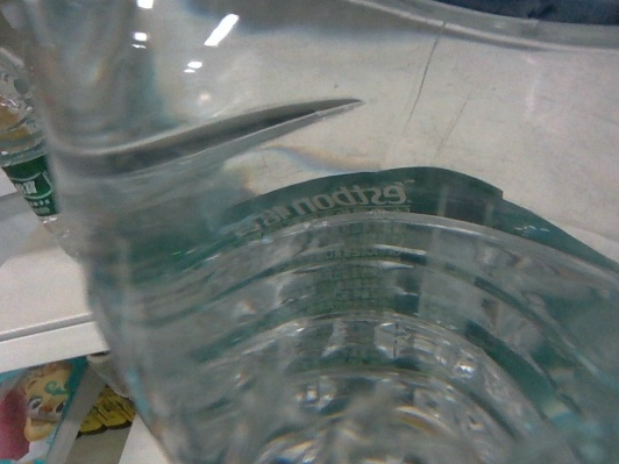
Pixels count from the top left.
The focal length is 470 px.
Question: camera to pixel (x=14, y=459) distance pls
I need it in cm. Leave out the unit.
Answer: 56.9

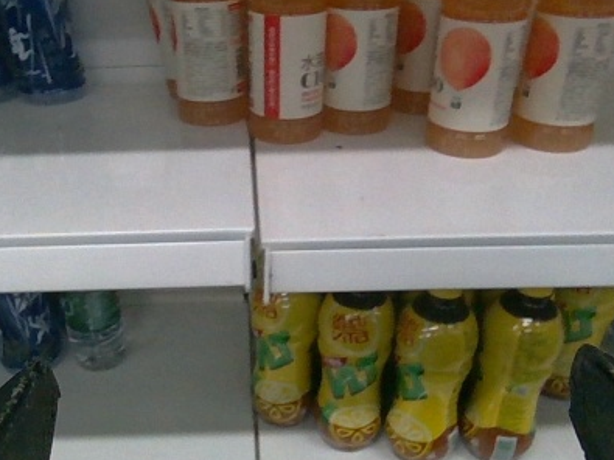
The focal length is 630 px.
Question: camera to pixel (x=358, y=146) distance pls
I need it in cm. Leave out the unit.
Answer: 52.4

